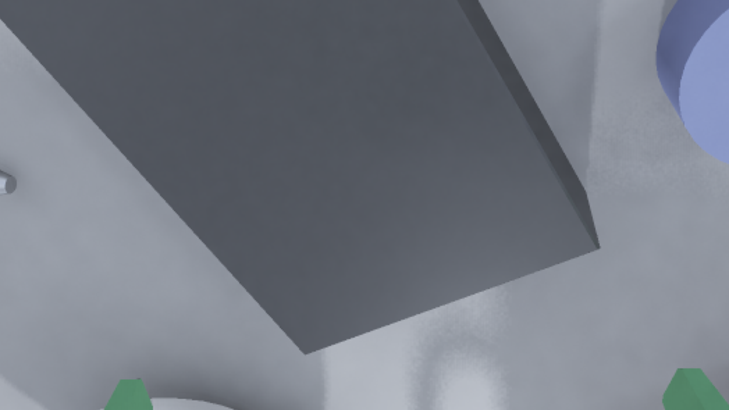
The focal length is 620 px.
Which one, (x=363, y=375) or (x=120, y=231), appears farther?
(x=363, y=375)

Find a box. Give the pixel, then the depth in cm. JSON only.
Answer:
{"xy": [308, 114], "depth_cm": 18.3}

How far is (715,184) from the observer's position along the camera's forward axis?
21.3 centimetres

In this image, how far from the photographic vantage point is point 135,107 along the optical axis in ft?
0.627

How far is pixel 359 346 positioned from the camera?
0.936ft

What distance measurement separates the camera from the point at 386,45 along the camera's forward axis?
0.549 feet

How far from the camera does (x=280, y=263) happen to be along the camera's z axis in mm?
218

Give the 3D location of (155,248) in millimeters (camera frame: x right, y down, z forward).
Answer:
(-92, 19, 271)

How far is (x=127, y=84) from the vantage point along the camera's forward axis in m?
0.187

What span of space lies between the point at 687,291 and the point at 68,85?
231 millimetres

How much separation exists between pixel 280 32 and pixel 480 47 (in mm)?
55

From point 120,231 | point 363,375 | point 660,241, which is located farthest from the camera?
point 363,375

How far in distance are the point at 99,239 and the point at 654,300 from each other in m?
0.234

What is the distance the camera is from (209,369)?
1.024 ft

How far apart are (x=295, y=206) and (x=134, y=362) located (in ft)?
0.561

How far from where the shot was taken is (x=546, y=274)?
245mm

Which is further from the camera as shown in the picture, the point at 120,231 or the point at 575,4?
the point at 120,231

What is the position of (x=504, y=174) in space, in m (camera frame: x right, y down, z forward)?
(0.041, -0.009, 0.184)
